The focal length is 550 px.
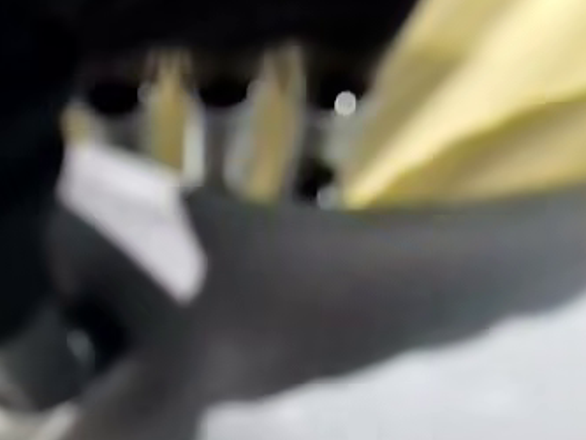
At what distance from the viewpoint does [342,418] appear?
11.1 cm

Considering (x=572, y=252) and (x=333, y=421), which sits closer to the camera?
(x=333, y=421)

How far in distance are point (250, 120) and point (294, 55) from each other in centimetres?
2.5

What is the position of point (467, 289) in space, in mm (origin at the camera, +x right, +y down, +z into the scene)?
(36, 15, 127)

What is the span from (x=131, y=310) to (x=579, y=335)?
0.092m

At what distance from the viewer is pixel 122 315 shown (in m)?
0.113

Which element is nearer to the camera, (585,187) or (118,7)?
(118,7)

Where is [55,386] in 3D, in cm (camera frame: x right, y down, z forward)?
(-4.0, 2.8, 8.7)

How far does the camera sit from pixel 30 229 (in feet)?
0.214

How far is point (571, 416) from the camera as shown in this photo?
11.5 cm

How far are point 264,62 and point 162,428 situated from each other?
75 mm

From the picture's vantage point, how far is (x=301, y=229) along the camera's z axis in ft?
0.391

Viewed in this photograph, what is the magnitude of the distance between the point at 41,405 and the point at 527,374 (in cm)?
9.6

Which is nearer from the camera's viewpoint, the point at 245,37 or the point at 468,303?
the point at 245,37

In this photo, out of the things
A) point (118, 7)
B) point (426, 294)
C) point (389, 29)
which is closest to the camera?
point (118, 7)

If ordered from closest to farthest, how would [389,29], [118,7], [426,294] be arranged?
[118,7] < [389,29] < [426,294]

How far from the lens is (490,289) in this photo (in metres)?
0.128

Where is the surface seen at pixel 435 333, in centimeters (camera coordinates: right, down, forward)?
(3.0, 2.4, 12.3)

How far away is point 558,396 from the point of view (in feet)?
0.384

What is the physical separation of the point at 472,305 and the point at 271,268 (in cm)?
4.3

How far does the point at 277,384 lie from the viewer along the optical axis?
115 millimetres

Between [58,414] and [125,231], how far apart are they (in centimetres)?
4.1

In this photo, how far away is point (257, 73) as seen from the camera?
0.381 ft
